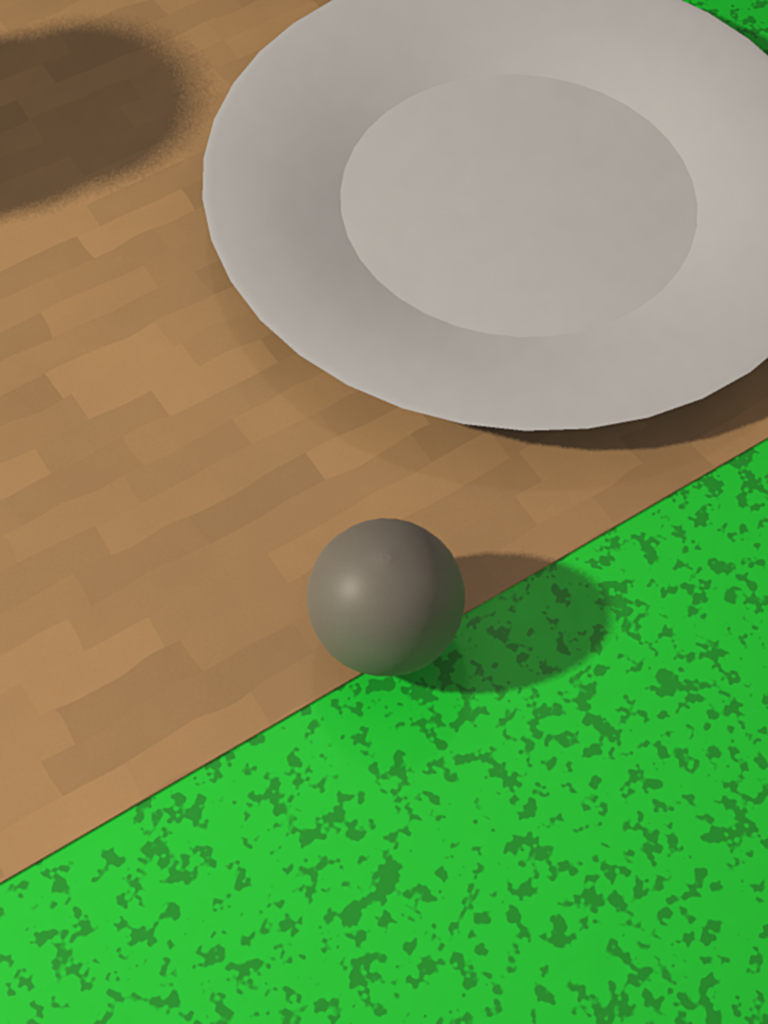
3D distance between the point at <386, 510> and the plate at <503, 204> (metres): 0.127
distance camera to the ball at <385, 597> (metres): 0.370
the ball at <385, 597> to the point at <366, 577> straight line (metres): 0.007
